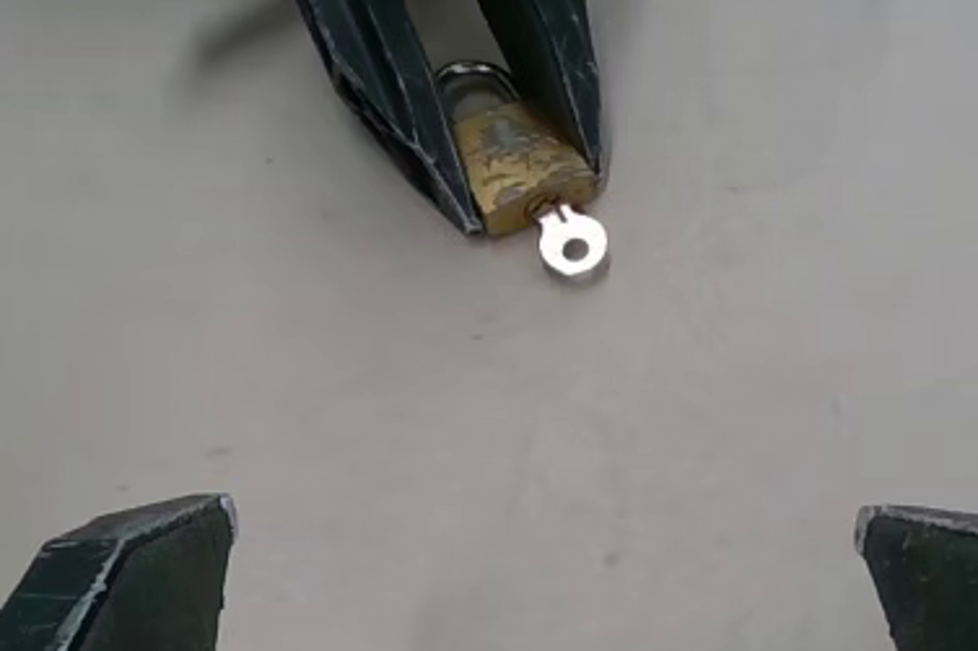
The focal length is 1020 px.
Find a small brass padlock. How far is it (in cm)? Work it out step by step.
Position in the image: (530, 177)
Endpoints: (470, 186), (576, 152)
Apparent size = √((576 - 470)² + (186 - 152)²) = 111 px
Actual size ≈ 2.1 cm
Depth = focal length × actual size / apparent size = 1020 × 2.1 / 111 = 19.3 cm
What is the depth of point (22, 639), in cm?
6.6
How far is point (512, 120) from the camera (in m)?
0.200
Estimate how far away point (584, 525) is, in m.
0.165
